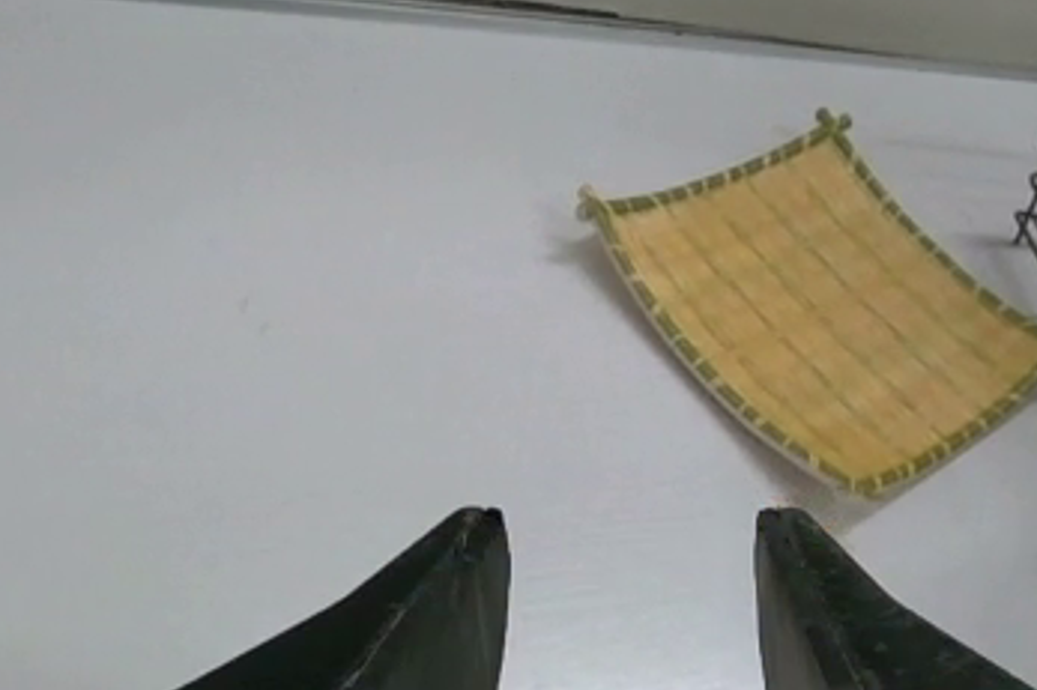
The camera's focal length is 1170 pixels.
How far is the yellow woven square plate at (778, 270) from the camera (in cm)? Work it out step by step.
True size ≈ 21.1 cm
Edge pixels: (703, 179), (971, 444)
Apparent size = √((971 − 703)² + (444 − 179)²) = 377 px
Distance from the camera = focal length × true size ÷ apparent size = 1170 × 21.1 ÷ 377 = 65.5 cm
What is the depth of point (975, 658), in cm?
9.4
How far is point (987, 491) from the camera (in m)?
0.601
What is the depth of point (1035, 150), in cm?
82.9
